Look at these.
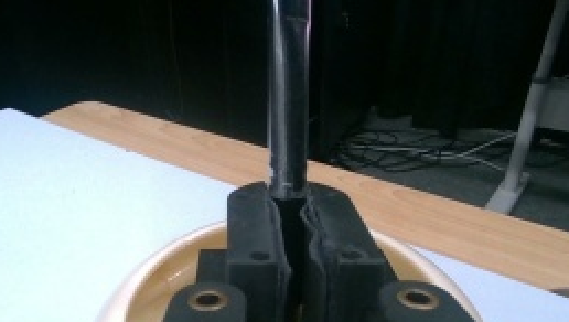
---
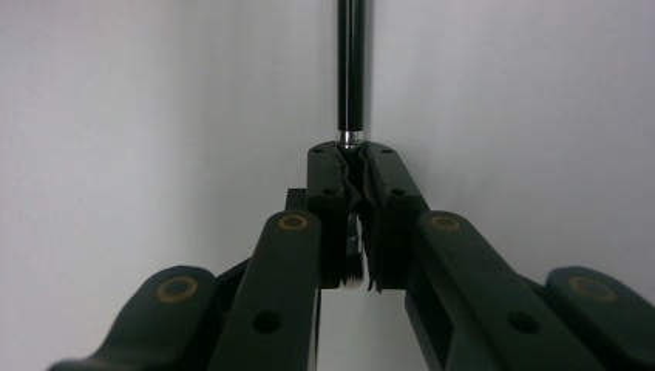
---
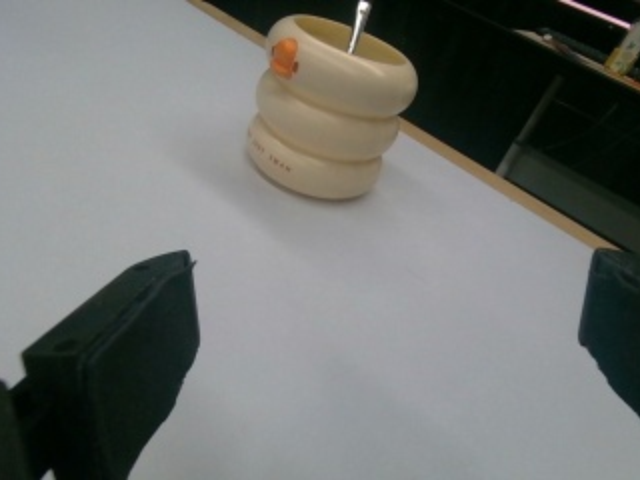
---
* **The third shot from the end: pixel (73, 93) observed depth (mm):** 1268
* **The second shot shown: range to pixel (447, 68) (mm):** 94
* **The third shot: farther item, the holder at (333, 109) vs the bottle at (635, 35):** bottle
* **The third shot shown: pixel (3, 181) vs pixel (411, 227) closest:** pixel (3, 181)
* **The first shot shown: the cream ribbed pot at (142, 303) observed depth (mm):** 123
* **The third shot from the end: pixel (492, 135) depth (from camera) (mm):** 2004
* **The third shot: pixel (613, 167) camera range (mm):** 1523
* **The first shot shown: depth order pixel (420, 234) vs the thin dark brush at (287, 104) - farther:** pixel (420, 234)
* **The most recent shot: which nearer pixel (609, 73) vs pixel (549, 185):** pixel (609, 73)
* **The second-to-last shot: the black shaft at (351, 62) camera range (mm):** 89
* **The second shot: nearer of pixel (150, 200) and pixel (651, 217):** pixel (651, 217)
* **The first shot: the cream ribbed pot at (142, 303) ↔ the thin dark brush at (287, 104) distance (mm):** 67
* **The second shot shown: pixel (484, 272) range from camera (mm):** 54
